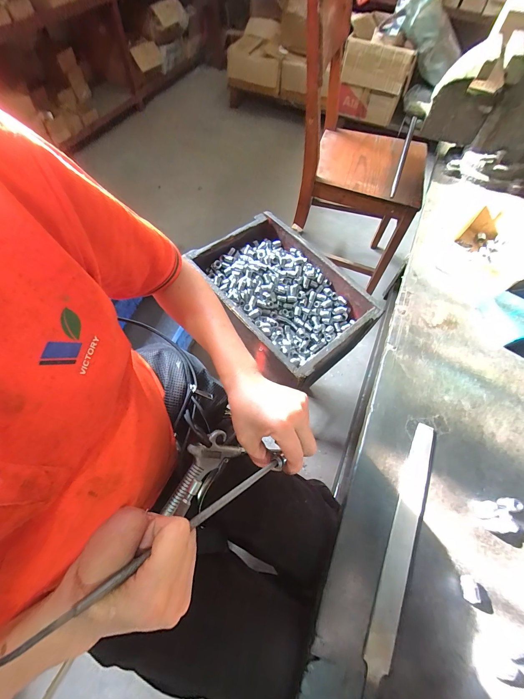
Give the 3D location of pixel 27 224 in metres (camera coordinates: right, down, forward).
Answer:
(-0.143, -0.076, 0.172)

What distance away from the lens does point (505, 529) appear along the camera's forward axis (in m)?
0.317

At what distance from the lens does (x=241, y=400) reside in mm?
297

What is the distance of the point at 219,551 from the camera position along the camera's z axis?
0.378 m

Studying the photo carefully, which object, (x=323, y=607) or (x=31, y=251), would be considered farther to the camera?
(x=323, y=607)

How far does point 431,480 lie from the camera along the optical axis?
0.347 meters

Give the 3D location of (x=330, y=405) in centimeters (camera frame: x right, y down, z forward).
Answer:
(24.0, 19.6, 98.9)

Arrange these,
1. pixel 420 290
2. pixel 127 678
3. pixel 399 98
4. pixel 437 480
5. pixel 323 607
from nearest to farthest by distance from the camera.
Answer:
pixel 323 607 < pixel 437 480 < pixel 420 290 < pixel 127 678 < pixel 399 98

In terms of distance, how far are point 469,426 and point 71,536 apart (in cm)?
47.6

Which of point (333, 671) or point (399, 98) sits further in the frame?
point (399, 98)

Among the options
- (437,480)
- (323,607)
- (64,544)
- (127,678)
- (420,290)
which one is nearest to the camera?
(64,544)

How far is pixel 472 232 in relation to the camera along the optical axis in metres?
0.580

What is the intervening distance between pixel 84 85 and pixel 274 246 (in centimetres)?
218.2

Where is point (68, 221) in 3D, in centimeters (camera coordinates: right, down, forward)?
(-13.6, -8.9, 19.8)

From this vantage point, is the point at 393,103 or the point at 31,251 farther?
the point at 393,103

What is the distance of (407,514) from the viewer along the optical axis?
1.060 ft

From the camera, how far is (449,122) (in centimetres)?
63.8

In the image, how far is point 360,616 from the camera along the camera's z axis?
28.3 cm

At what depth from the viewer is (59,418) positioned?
210mm

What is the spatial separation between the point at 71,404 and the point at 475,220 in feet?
2.372

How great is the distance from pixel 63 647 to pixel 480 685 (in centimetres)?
36.3

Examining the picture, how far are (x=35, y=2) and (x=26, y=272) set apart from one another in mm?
2033

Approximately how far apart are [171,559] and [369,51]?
249.7cm
